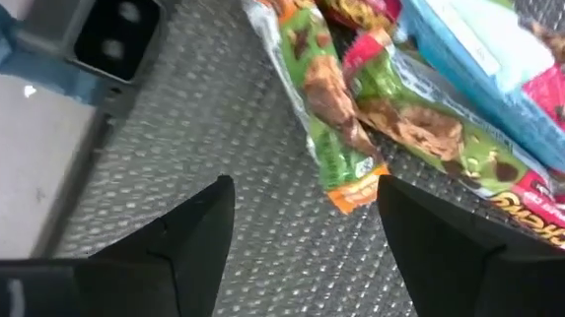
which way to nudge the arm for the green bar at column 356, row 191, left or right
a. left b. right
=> b.
